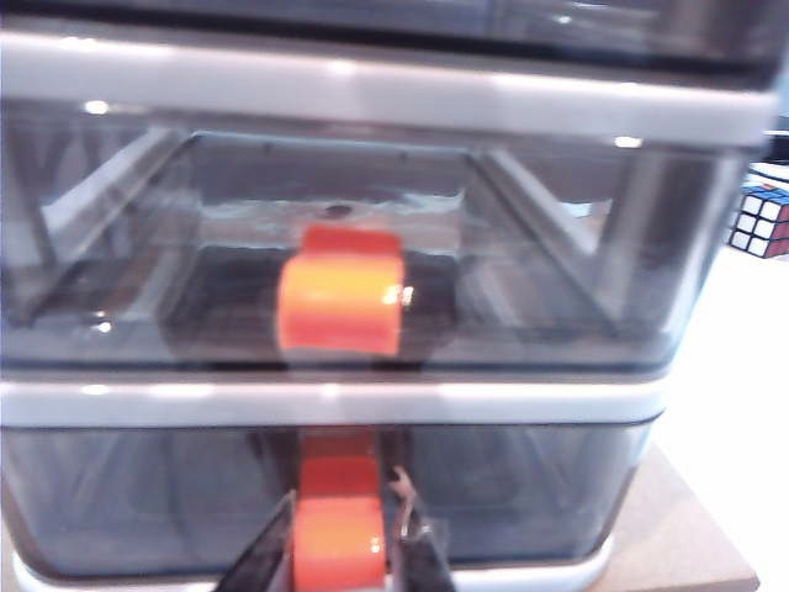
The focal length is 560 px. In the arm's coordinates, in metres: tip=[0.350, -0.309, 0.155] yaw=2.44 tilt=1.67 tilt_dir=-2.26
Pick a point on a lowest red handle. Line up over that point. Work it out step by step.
Lowest red handle: at (339, 542)
Where the gripper would land: (350, 521)
Gap right in the image ≈ -0.002 m
Gap up in the image ≈ -0.001 m
Image right, in the arm's axes = (cos(yaw), sin(yaw)) = (cos(2.44), sin(2.44)) = (-0.764, 0.645)
Image up, in the arm's axes = (-sin(yaw), cos(yaw)) = (-0.645, -0.764)
Move = gap right × image right + gap up × image up = -0.002 × (-0.764, 0.645) + (-0.001) × (-0.645, -0.764) = (0.002, -0.001) m
New position = tip + move = (0.350, -0.309) + (0.002, -0.001) = (0.352, -0.310) m
Distance to move = √(0.002² + (-0.001)²) = 0.002 m
Lined up to begin with (within 0.02 m)? 0.002 < 0.02, so yes
